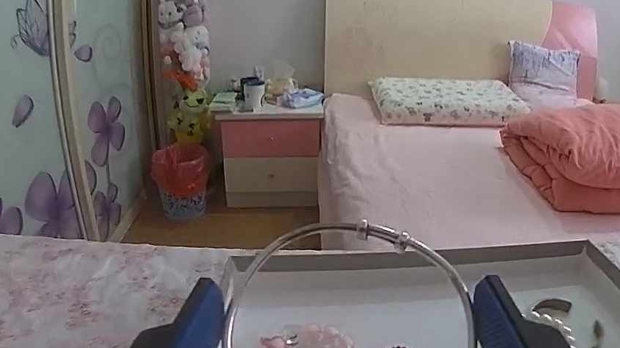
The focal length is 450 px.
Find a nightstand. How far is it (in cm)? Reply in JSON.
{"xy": [272, 146], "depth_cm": 196.4}
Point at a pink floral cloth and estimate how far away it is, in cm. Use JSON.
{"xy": [18, 315], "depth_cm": 29.3}
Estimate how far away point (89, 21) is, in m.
1.42
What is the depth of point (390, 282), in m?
0.37
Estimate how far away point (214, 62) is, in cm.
214.8
